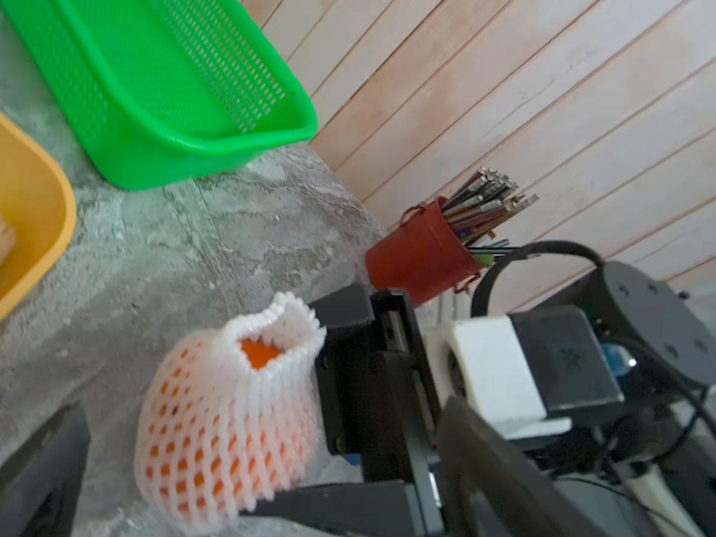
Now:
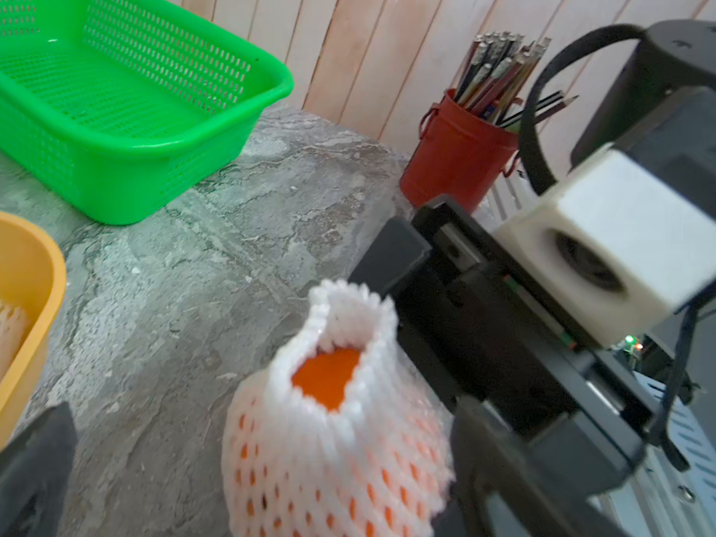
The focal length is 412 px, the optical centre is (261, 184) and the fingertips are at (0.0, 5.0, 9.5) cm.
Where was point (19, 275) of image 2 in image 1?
[27, 203]
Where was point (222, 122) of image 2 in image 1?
[245, 144]
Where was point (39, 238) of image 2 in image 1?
[61, 183]
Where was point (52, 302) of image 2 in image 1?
[59, 253]
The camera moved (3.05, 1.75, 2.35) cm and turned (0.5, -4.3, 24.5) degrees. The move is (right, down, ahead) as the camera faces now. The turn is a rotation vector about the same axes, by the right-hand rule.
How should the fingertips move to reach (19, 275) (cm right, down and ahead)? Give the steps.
Match in image 1: (27, 203)
Lens distortion: small
Corrected for the turn = (27, 203) rotated by (-0.5, 4.3, -24.5) degrees = (93, 291)
Disparity in x = 93 - 19 = 74 px
Pixels from centre = 93 - 261 = -168 px
Depth = (focal length · move right - pixels from centre · move ahead) / disparity = (412 · 3.05 - (-168) · 2.35) / 74 = (1256.6 - (-394.8)) / 74 = 1651.4 / 74 = 22.3 cm
Right of the camera ≈ -13.1 cm
Down from the camera ≈ 4.6 cm
From the fingertips = (right, down, depth) - fingertips = (-13.1, 4.6, 22.3) - (0.0, 5.0, 9.5) = (-13.1, -0.4, 12.8) cm
If I closed now, would that point be between the fingertips? no
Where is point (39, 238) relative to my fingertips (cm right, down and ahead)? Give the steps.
Match in image 1: (61, 183)
Lens distortion: small
Corrected for the turn = (61, 183) rotated by (-0.5, 4.3, -24.5) degrees = (114, 261)
Disparity in x = 114 - 39 = 75 px
Pixels from centre = 114 - 261 = -147 px
Depth = (focal length · move right - pixels from centre · move ahead) / disparity = (412 · 3.05 - (-147) · 2.35) / 75 = (1256.6 - (-345.45)) / 75 = 1602.05 / 75 = 21.4 cm
Right of the camera ≈ -11.6 cm
Down from the camera ≈ 2.6 cm
From the fingertips = (right, down, depth) - fingertips = (-11.6, 2.6, 21.4) - (0.0, 5.0, 9.5) = (-11.6, -2.4, 11.9) cm
If I closed now, would that point be between the fingertips? no
